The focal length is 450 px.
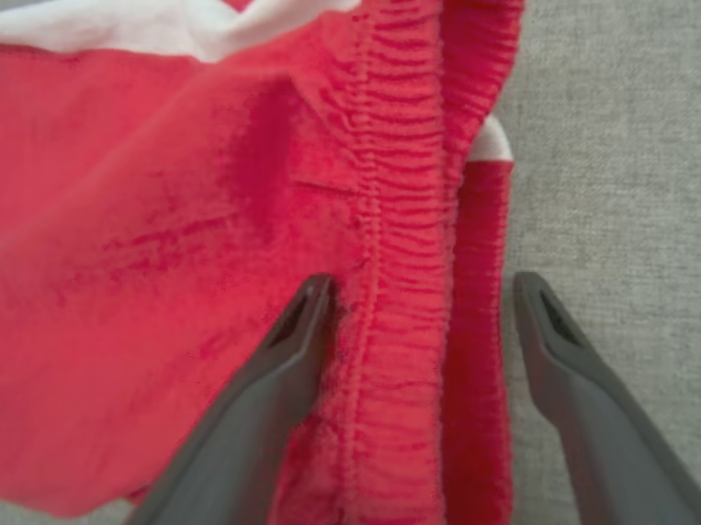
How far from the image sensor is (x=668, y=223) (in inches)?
3.60

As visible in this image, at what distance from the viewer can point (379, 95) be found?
0.255 ft

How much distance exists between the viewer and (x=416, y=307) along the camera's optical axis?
0.08 metres

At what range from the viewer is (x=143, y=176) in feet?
0.38

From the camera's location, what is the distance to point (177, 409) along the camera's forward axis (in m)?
0.12

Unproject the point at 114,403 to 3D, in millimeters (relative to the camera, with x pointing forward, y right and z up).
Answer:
(125, -61, -37)

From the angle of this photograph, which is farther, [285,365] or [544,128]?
[544,128]

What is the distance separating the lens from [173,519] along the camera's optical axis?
0.06 m

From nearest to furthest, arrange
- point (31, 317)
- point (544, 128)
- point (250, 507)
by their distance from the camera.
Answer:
point (250, 507) < point (544, 128) < point (31, 317)

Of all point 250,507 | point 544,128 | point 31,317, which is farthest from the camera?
point 31,317

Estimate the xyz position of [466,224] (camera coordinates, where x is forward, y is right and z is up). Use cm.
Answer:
(9.7, 2.6, 0.8)

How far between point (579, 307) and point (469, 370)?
0.093ft

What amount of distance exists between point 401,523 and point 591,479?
0.04 m

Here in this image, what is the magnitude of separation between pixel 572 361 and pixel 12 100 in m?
0.20

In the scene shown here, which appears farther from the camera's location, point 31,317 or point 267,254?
point 31,317

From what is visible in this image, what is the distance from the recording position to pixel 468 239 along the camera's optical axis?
0.320 feet

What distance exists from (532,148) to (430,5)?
0.05 m

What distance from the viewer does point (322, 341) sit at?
0.09 meters

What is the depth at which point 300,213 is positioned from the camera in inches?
4.38

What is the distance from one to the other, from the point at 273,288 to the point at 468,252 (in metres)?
0.05

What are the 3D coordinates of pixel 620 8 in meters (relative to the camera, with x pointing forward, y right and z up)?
(0.109, 0.072, 0.068)

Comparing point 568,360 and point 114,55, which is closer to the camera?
point 568,360
